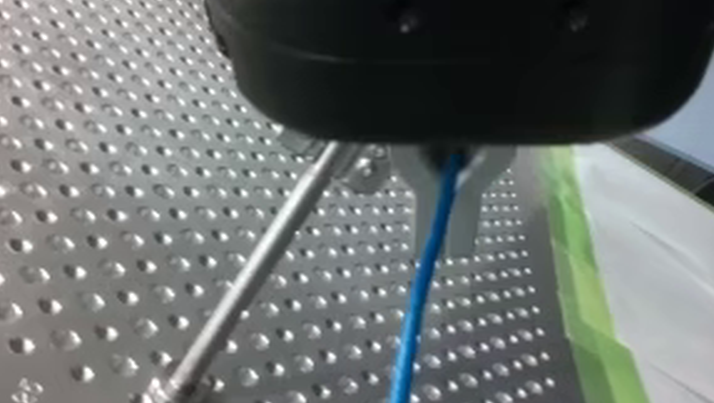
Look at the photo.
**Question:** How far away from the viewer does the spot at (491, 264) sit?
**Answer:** 45 centimeters

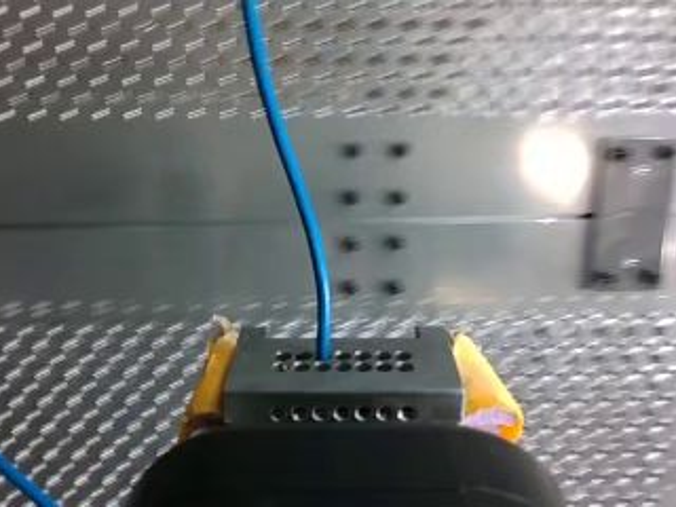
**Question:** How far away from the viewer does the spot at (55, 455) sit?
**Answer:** 45 centimeters

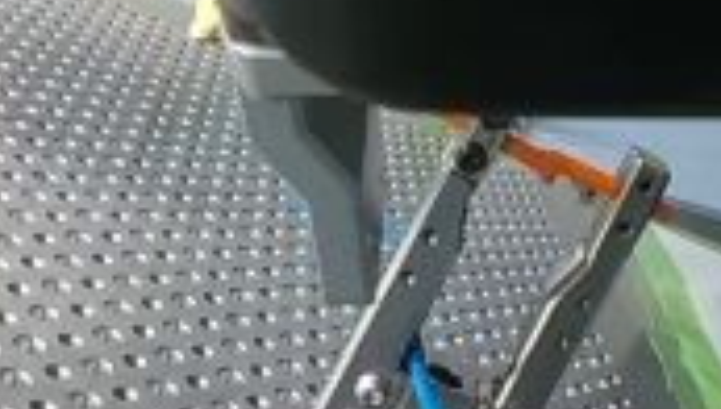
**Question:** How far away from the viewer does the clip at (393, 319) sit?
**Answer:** 19 centimeters

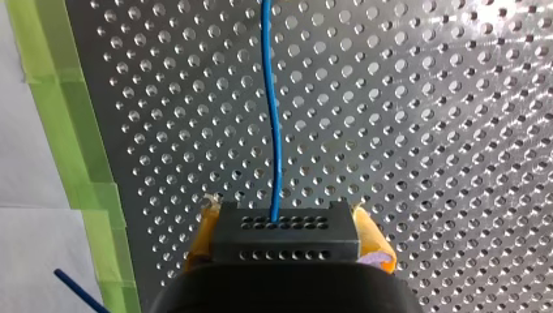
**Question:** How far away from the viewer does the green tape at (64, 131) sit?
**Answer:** 35 centimeters

